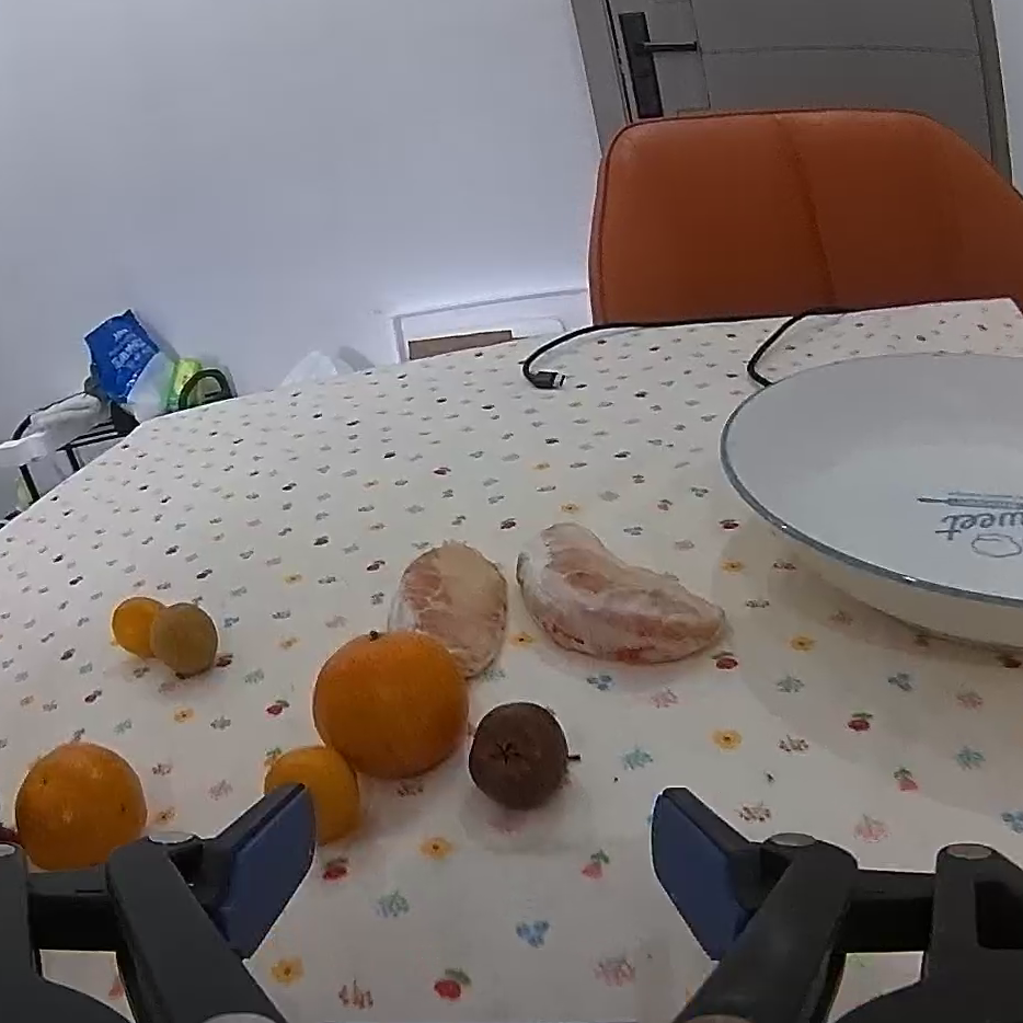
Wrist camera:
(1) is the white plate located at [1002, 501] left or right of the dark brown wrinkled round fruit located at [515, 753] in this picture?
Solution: right
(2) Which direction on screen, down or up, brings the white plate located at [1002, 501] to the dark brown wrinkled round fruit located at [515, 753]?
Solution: down
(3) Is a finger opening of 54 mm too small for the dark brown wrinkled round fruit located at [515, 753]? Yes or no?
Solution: no
